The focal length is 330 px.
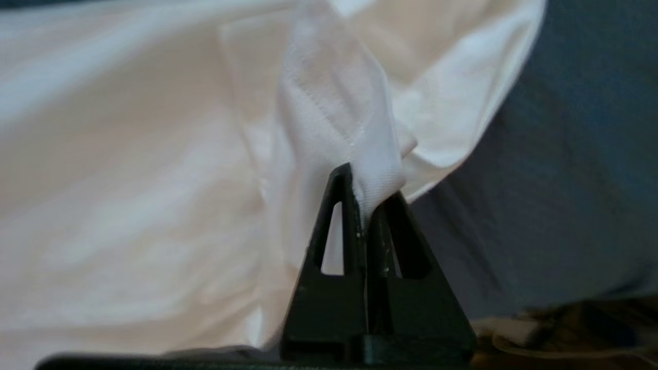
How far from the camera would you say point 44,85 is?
0.168 meters

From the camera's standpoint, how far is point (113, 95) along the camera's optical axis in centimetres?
17.2

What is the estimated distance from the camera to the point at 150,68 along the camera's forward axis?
0.171m

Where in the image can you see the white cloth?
(354, 154)

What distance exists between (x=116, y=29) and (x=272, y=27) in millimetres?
78

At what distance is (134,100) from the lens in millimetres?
174

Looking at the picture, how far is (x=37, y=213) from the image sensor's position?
0.174 metres

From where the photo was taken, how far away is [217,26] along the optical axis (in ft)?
0.559

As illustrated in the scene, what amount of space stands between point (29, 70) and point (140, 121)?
5.7 centimetres

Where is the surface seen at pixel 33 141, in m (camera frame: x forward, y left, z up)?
(0.169, 0.153, 0.023)

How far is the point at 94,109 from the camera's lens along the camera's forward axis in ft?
0.566

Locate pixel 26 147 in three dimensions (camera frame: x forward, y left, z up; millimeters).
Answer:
(169, 156, 19)

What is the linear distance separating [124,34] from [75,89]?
0.039 metres

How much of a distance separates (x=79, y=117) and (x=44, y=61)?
0.031m

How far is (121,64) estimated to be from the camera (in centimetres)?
16.9
